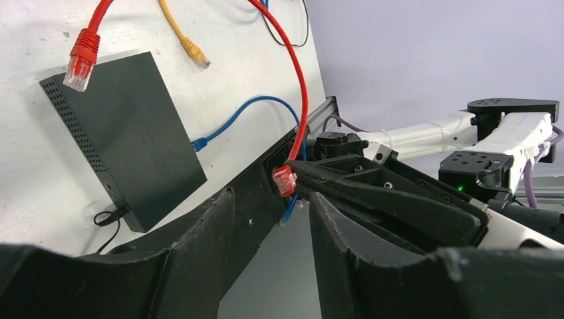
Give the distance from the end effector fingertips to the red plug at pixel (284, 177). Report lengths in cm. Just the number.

3.5

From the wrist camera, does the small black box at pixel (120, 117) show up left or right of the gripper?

left

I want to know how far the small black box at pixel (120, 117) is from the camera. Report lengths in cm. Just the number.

26.6

